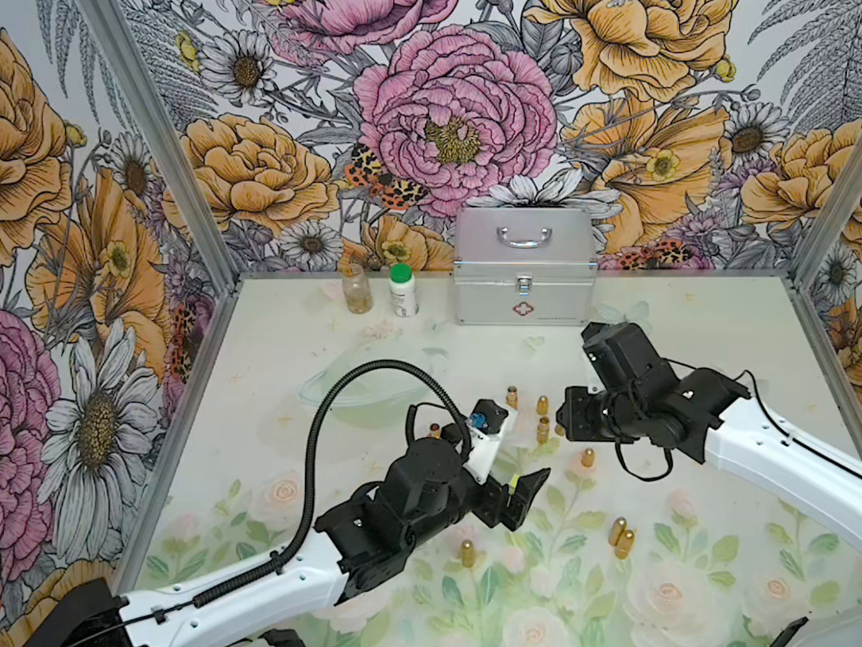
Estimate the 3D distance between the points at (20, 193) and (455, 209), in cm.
65.4
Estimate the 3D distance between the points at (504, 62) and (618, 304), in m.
0.504
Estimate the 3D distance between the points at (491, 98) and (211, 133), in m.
0.481
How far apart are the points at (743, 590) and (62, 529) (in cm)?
92.2
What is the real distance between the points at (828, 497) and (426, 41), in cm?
80.8
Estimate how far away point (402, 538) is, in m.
0.608
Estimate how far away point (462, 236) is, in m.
1.093
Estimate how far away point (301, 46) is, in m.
0.919
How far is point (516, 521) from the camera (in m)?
0.702
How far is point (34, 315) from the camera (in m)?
0.746
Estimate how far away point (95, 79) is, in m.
0.866
